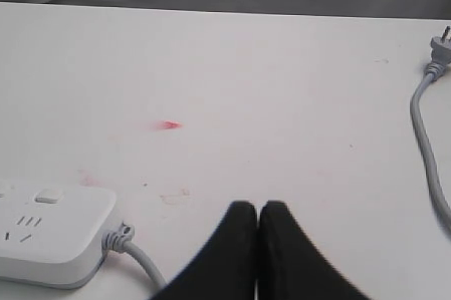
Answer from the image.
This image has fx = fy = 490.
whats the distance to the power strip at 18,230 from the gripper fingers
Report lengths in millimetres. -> 256
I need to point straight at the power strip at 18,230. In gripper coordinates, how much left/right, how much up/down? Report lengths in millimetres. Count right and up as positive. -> (-150, -104)
